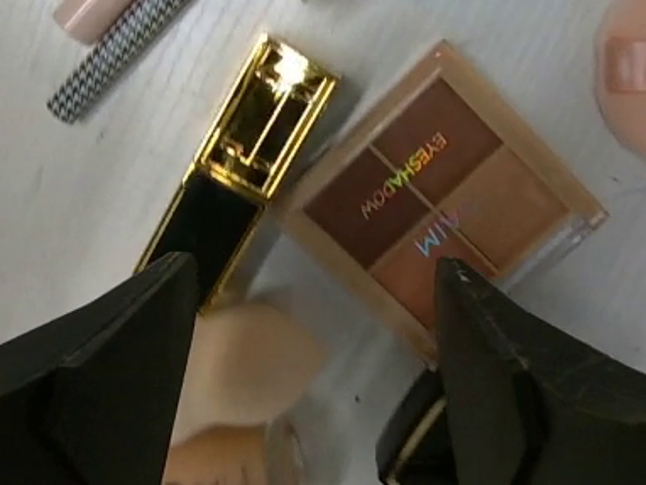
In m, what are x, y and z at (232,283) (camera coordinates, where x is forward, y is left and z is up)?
(0.200, 0.027, -0.012)

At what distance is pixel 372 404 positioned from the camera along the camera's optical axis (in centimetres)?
21.1

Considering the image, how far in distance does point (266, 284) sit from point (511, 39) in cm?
9.9

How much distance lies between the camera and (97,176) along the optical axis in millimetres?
192

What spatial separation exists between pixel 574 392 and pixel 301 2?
0.134m

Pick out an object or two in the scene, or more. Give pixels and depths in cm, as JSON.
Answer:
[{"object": "beige sponge", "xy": [251, 360], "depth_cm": 17.9}, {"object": "black square compact", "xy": [418, 453], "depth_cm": 19.5}, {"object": "eyeshadow palette", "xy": [442, 195], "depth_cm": 18.3}]

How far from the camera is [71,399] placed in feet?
0.278

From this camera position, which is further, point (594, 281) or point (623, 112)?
point (594, 281)

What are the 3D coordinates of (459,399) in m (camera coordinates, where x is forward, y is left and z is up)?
(0.118, -0.024, -0.027)

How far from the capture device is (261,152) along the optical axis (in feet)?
0.546

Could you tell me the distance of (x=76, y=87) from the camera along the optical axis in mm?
184

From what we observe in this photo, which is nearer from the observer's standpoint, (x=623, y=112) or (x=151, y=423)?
(x=151, y=423)

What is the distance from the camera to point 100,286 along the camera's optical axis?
0.665 ft

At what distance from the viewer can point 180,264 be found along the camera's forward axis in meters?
0.140

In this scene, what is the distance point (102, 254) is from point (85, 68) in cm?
5.5

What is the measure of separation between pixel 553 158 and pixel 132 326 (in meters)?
0.122

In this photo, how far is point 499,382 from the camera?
8.7cm

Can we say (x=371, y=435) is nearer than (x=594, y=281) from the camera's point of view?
No
